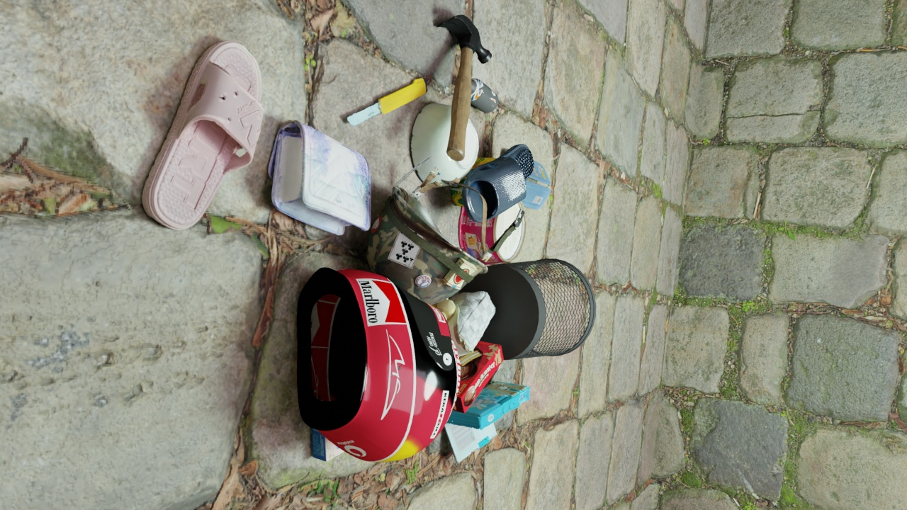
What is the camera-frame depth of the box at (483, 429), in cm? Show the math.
Opposite edges: (451, 447), (529, 387)
Real span across the line of sight ≈ 21.0 cm
Span in pixels = √((529 − 451)² + (447 − 387)²) = 98 px
Focal length ≈ 650 px
Distance from the camera = focal length × real span ÷ span in pixels = 650 × 21.0 ÷ 98 = 139.3 cm
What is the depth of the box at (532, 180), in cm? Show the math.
Opposite edges: (515, 145), (540, 208)
Real span across the line of sight ≈ 15.5 cm
Span in pixels = √((540 − 515)² + (208 − 145)²) = 68 px
Distance from the camera = focal length × real span ÷ span in pixels = 650 × 15.5 ÷ 68 = 148.2 cm
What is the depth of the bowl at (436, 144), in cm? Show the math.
Opposite edges: (444, 104), (444, 180)
Real span across the line of sight ≈ 13.8 cm
Span in pixels = 180 − 104 = 76 px
Distance from the camera = focal length × real span ÷ span in pixels = 650 × 13.8 ÷ 76 = 118.0 cm
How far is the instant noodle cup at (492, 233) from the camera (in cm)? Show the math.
Opposite edges: (458, 233), (524, 233)
Real span across the line of sight ≈ 13.8 cm
Span in pixels = 524 − 458 = 66 px
Distance from the camera = focal length × real span ÷ span in pixels = 650 × 13.8 ÷ 66 = 135.9 cm
